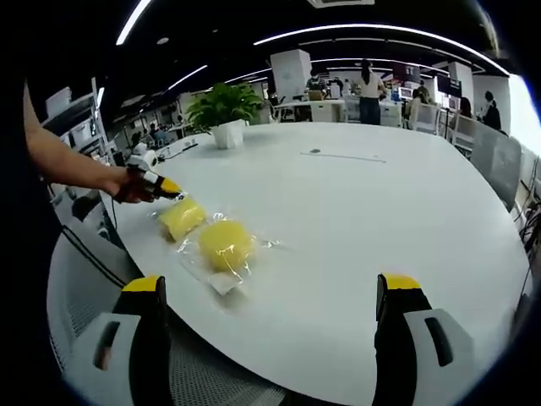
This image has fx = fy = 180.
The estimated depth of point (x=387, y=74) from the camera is 4.314 m.
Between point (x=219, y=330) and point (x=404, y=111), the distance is 3.585 m.
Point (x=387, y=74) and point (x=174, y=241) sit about 7.662 m from each other.
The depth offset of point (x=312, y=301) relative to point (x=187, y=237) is -0.140 m.
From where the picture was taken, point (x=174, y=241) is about 0.322 m away.
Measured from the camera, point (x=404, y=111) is 2.193 m away.
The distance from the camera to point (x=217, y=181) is 0.526 m.
